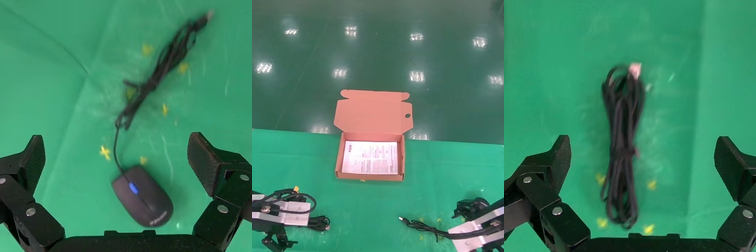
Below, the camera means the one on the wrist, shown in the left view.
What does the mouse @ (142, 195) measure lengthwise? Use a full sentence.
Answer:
The overall length of the mouse @ (142, 195) works out to 3.7 in.
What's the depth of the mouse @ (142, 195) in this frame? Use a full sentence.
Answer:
Seen from the camera, the mouse @ (142, 195) lies at a depth of 12.4 in.
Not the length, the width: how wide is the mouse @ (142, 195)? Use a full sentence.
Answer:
From the image, the width of the mouse @ (142, 195) is estimated at 2.3 in.
